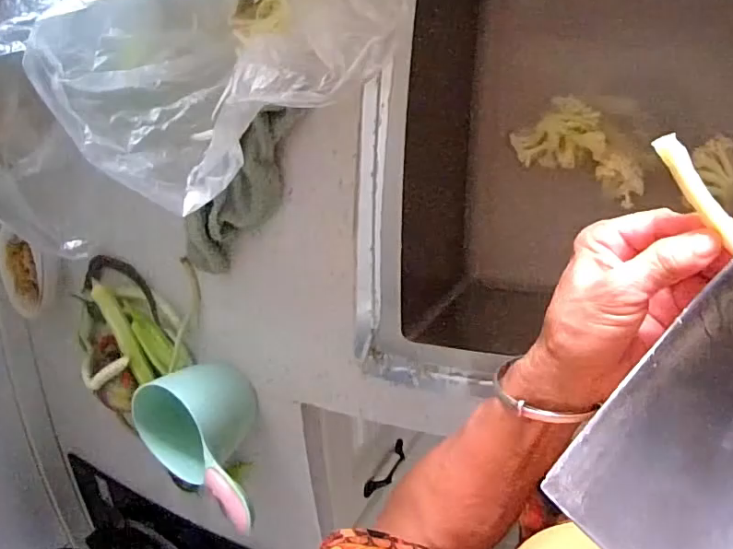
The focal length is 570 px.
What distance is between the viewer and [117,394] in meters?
0.603

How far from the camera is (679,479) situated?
0.488ft

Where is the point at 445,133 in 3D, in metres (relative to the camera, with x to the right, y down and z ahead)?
(0.077, -0.141, 0.559)

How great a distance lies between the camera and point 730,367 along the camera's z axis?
0.178 metres

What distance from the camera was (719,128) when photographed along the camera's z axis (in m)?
0.454

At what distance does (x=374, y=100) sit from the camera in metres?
0.433

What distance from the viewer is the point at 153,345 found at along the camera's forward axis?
0.598 meters

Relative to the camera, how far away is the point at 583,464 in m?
0.148

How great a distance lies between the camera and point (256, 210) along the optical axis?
0.485 metres

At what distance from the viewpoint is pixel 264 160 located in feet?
1.531

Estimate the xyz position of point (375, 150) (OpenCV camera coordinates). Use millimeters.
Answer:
(5, -96, 442)
